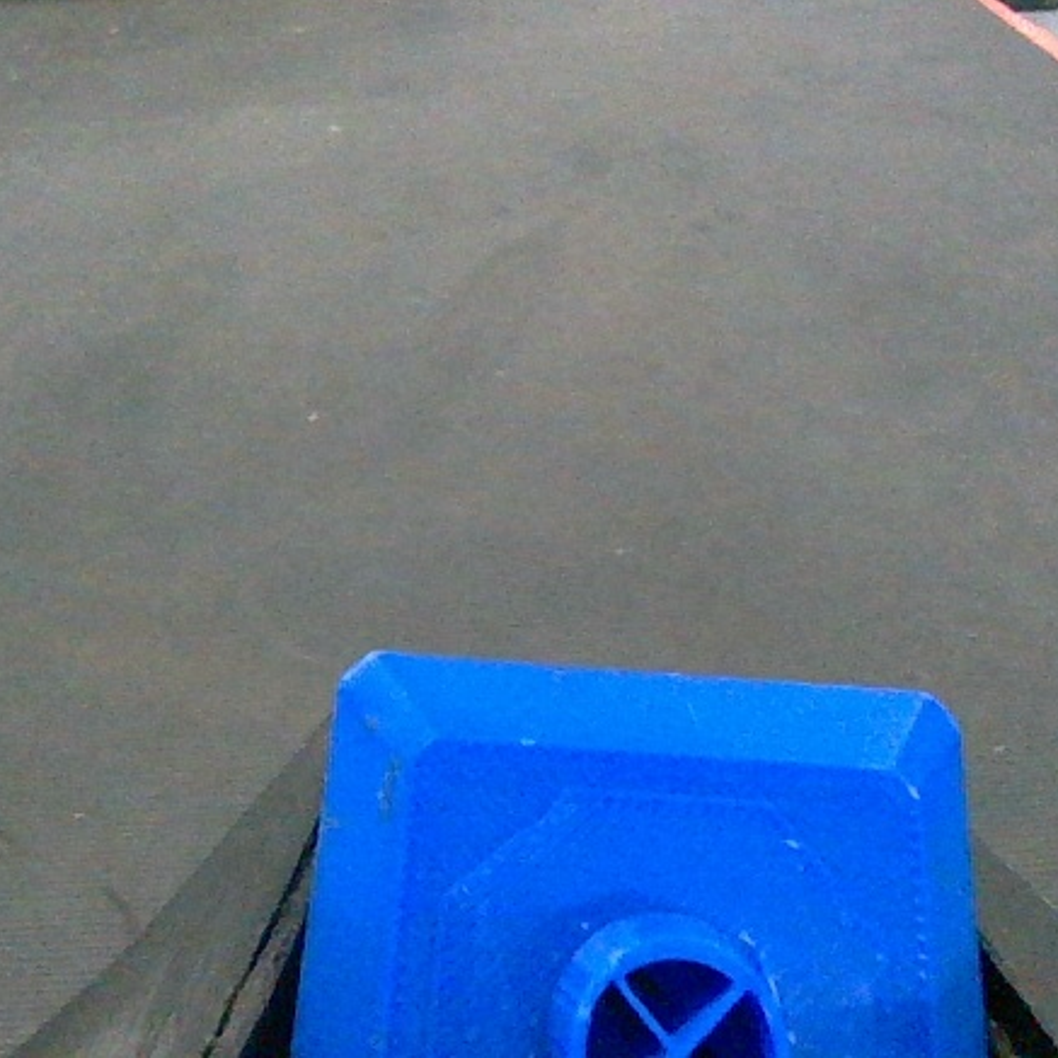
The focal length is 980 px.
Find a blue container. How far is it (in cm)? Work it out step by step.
Location: (577, 863)
Edge pixels: (318, 855), (967, 855)
Span in pixels = 967 − 318 = 649 px
Actual span ≈ 4.6 cm
Distance = focal length × actual span ÷ span in pixels = 980 × 4.6 ÷ 649 = 6.9 cm
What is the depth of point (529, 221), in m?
0.676
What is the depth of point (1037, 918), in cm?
7.1
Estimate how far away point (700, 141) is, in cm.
77.6
